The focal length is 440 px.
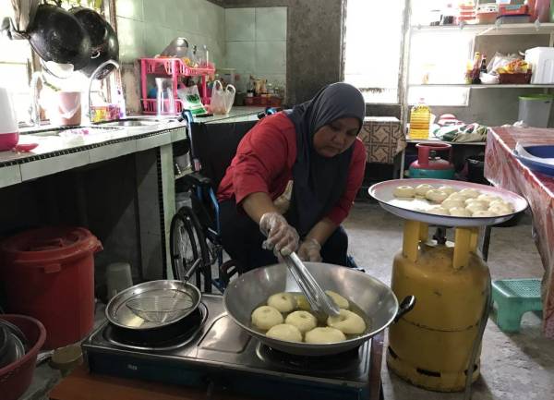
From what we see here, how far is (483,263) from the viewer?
4.79 ft

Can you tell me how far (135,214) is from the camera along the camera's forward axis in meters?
2.29

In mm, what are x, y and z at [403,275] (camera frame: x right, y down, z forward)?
(430, 258, 1489)

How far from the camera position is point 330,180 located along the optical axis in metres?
1.66

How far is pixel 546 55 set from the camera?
3553 mm

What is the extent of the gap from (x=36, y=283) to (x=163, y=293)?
813 millimetres

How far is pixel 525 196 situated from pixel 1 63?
2329 millimetres

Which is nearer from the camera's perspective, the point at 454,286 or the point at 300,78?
the point at 454,286

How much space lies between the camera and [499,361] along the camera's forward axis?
1.78 metres

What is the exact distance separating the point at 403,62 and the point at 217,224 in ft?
10.1

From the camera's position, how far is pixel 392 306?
0.97 meters

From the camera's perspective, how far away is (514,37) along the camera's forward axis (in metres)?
3.98

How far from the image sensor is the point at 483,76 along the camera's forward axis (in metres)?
3.72

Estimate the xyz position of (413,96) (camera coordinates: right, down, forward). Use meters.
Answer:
(1.35, -1.02, 4.31)

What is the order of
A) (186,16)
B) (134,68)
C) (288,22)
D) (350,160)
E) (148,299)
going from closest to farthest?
(148,299)
(350,160)
(134,68)
(186,16)
(288,22)

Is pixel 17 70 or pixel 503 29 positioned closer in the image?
pixel 17 70

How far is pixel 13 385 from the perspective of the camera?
1372 millimetres

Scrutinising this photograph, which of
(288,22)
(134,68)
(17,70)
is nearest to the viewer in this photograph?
(17,70)

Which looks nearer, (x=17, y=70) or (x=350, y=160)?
(x=350, y=160)

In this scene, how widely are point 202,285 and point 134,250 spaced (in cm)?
57

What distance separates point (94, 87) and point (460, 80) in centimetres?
317

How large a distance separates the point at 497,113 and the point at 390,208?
3484mm

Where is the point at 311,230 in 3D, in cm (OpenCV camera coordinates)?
(13, 11, 161)
